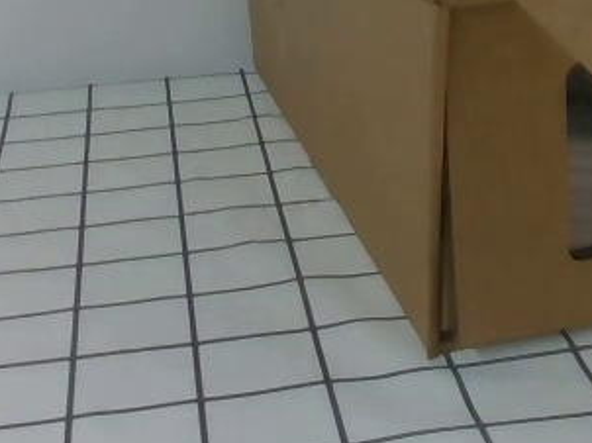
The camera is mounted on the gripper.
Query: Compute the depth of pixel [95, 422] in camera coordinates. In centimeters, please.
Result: 44.5
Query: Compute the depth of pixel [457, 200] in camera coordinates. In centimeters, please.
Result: 43.2
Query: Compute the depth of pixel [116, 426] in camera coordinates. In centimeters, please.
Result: 44.1
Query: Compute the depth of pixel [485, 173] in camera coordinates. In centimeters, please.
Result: 42.9
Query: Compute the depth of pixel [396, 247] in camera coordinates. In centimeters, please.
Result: 49.0
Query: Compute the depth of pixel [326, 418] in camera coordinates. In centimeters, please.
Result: 43.4
